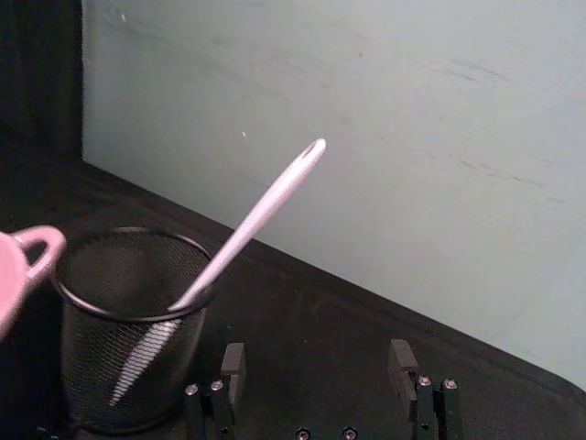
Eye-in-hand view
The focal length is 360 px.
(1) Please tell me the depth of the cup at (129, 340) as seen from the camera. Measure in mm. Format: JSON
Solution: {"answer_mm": 188}
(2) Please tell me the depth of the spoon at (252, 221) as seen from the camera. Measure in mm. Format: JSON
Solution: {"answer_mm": 206}
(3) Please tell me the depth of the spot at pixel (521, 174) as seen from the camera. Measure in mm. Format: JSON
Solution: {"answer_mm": 622}
